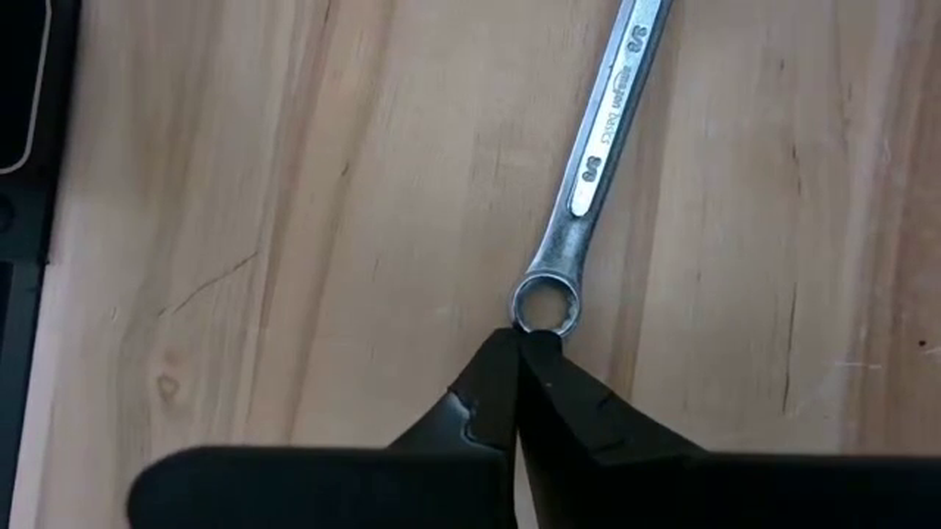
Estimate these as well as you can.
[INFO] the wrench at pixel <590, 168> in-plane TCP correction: Right: 14 mm, up: 40 mm
